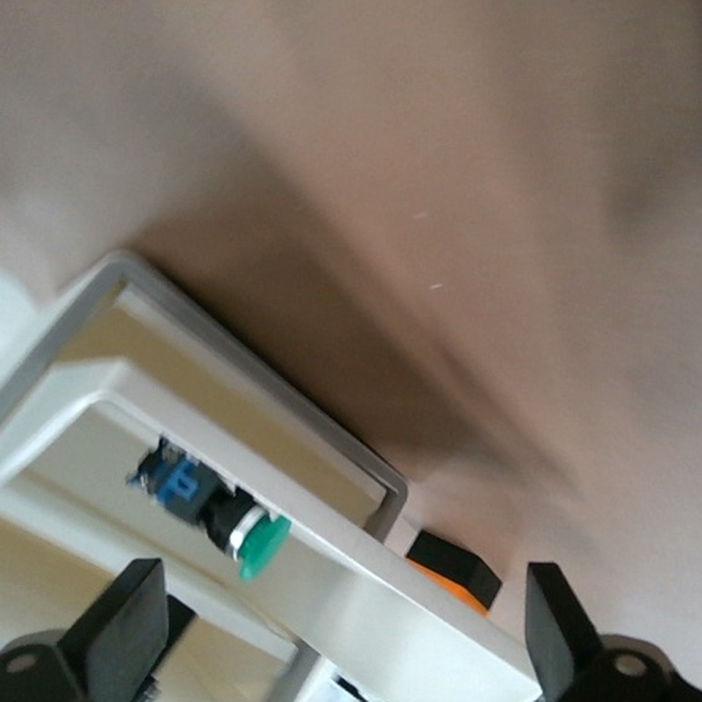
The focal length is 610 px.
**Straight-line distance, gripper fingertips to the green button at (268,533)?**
143mm.

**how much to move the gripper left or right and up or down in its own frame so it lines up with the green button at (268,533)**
Left by 46mm and down by 33mm.

